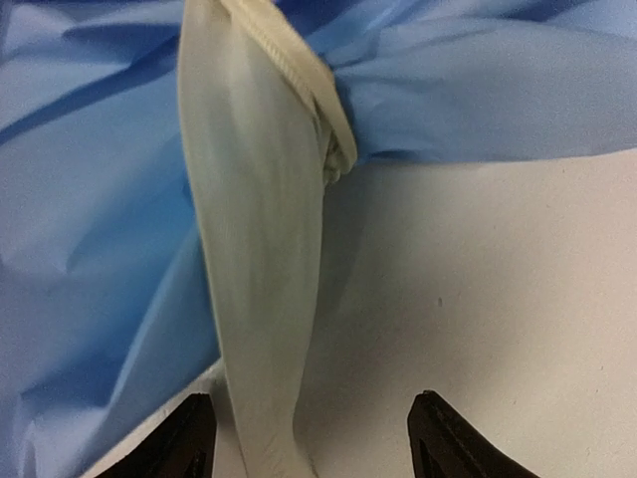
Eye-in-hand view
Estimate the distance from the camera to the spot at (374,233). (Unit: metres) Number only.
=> 0.113
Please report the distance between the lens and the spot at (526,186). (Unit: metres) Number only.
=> 0.131
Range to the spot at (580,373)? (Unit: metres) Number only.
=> 0.128
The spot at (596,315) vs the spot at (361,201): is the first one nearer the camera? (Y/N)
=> N
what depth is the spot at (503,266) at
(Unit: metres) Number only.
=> 0.123
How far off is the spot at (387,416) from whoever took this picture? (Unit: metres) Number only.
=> 0.107
